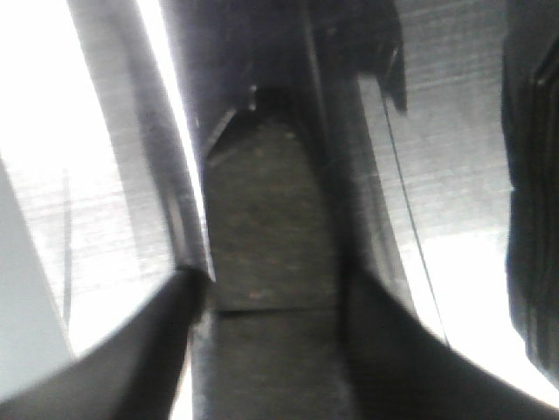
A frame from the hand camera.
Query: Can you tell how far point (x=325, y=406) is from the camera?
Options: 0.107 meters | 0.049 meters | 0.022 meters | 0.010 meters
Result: 0.107 meters
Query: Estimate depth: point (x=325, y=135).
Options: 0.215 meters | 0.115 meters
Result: 0.115 meters
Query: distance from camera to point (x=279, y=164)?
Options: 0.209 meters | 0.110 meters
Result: 0.110 meters
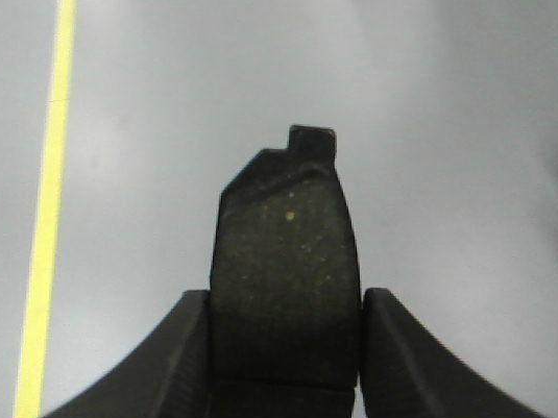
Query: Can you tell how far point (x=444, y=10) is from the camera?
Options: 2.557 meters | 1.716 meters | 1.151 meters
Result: 1.716 meters
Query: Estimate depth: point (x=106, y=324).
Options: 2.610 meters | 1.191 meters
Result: 1.191 meters
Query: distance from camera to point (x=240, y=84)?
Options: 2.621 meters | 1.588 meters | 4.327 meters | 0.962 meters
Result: 1.588 meters
